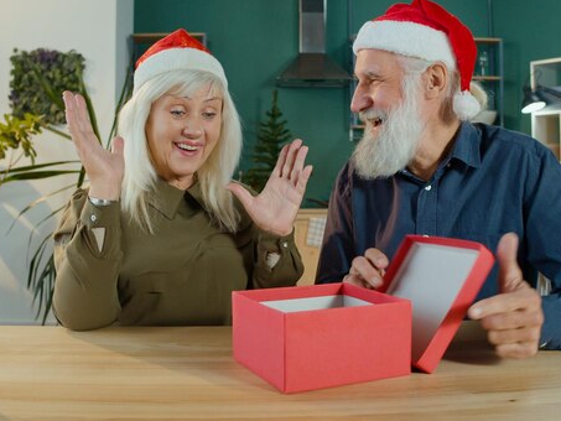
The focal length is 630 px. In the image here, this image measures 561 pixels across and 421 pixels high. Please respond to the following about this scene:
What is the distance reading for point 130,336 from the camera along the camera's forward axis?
3.91 feet

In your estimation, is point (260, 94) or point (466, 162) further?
point (260, 94)

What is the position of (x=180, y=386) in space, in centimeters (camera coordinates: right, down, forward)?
(-14, 24, 87)

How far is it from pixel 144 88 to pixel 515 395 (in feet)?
4.41

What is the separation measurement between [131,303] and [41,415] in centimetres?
96

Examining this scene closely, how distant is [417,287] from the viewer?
1.00m

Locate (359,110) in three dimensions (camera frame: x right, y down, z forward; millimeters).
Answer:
(215, -270, 1695)

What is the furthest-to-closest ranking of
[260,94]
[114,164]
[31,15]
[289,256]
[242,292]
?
[260,94] → [31,15] → [289,256] → [114,164] → [242,292]

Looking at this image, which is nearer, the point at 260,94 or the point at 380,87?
the point at 380,87

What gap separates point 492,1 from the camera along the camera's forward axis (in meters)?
6.07

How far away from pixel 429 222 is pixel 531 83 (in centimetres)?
435

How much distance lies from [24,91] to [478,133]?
4008mm

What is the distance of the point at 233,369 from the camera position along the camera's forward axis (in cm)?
95

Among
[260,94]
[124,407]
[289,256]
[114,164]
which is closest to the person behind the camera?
[124,407]

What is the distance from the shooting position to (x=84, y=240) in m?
1.37

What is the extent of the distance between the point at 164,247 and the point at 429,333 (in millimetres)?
945

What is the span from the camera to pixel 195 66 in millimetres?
1843

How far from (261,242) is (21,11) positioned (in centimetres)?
400

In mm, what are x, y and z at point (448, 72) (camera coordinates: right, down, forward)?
(459, -376, 1698)

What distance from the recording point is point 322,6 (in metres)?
5.75

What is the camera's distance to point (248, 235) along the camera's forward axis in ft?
5.94

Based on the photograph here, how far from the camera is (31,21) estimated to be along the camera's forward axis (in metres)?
4.81
